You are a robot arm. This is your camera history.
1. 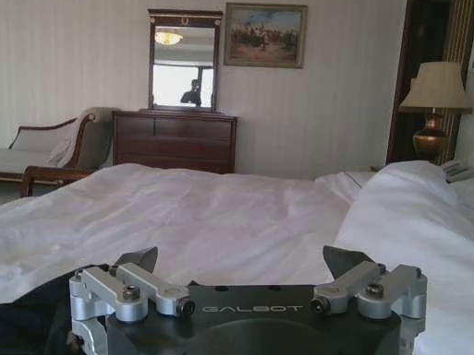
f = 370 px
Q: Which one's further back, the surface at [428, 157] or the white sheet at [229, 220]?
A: surface at [428, 157]
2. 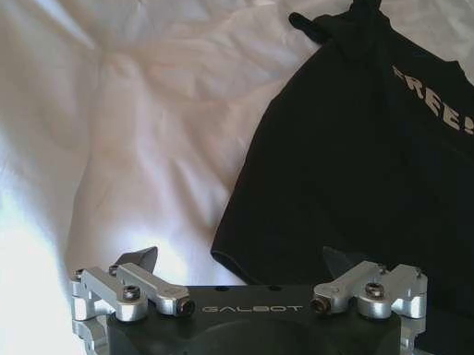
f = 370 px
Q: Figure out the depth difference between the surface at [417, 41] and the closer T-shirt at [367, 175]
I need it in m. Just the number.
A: 0.38
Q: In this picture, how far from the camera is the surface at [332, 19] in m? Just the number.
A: 0.53
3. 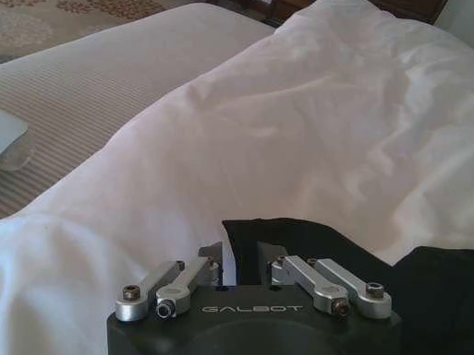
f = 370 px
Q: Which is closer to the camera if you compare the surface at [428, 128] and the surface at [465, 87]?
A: surface at [428, 128]
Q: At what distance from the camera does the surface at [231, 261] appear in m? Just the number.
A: 0.25
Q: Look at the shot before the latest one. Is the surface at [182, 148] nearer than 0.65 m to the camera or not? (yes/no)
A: Yes
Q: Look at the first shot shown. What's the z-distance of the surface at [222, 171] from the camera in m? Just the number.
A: 3.33
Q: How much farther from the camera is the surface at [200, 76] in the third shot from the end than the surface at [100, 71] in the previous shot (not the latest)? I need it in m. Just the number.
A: 3.30
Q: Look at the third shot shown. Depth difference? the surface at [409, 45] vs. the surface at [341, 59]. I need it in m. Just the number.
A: 0.28
